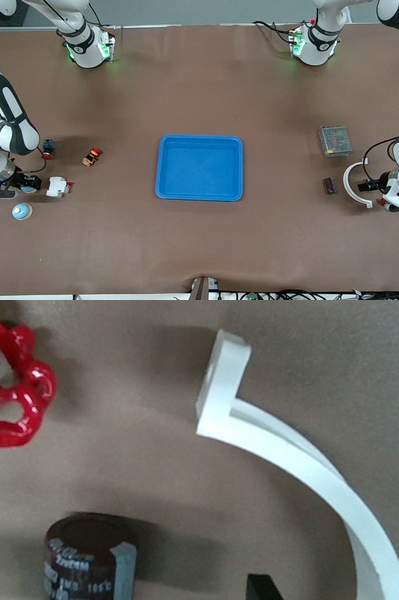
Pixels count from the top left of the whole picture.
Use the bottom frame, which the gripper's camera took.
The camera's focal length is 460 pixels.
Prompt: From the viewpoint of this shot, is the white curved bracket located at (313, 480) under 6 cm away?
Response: No

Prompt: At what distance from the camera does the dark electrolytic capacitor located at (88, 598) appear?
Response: 13.4 cm

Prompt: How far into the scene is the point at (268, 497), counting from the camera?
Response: 15.7 cm

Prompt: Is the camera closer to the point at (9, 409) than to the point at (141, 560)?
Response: Yes

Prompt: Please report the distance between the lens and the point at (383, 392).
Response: 14.8 cm

